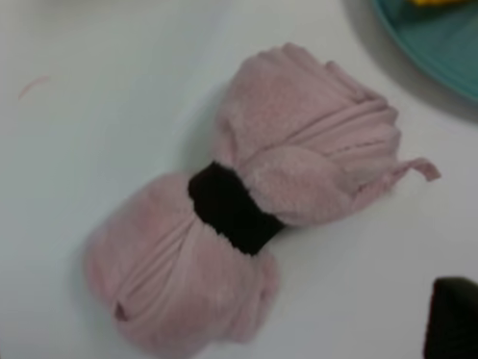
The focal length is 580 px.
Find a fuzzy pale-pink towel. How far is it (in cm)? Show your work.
Location: (182, 271)
Endpoints: (113, 316), (373, 91)
Span in the image = √((373 - 113)² + (316 - 91)²) = 344 px
Real span ≈ 18.1 cm
Depth = focal length · real span / span in the image = 580 · 18.1 / 344 = 30.5 cm
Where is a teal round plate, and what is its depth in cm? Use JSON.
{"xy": [438, 36], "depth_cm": 34.0}
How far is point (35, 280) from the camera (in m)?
0.428
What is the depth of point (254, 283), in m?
0.335
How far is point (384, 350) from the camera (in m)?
0.364
